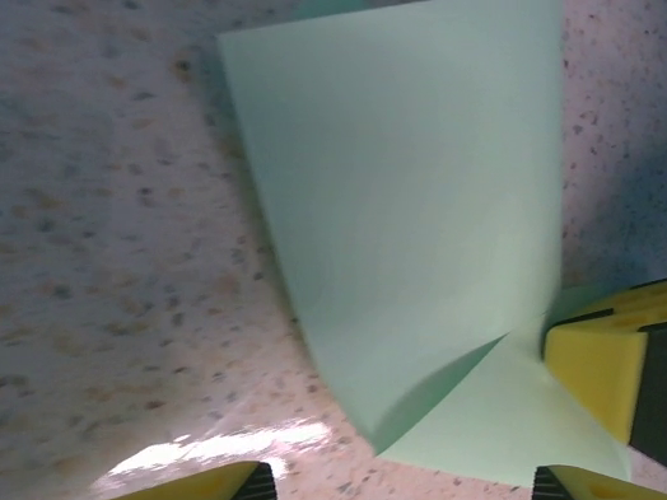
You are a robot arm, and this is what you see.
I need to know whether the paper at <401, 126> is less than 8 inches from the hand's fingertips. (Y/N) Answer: Y
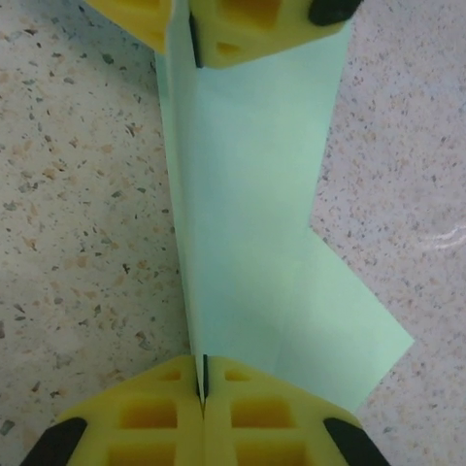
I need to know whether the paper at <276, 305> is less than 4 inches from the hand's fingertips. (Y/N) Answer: Y
